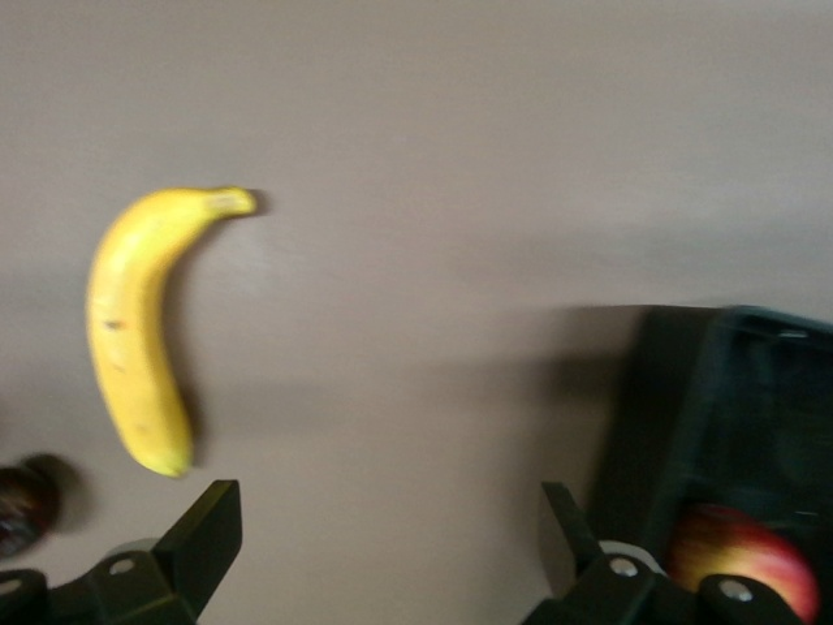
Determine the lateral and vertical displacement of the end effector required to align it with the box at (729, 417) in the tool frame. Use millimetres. right: 219 millimetres and down: 20 millimetres
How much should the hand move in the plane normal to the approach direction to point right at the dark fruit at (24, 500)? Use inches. left: 9.3 inches and down: 2.5 inches
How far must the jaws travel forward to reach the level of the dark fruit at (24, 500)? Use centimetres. 14.2 centimetres
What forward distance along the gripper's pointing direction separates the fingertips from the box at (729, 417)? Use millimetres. 174 millimetres
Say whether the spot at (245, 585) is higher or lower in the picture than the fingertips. lower
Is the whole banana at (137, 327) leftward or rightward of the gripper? left
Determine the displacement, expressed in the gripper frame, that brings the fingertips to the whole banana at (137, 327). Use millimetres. left: 161 millimetres, up: 44 millimetres and forward: 142 millimetres
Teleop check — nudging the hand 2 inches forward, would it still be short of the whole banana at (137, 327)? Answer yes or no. yes
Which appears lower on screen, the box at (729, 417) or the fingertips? the fingertips
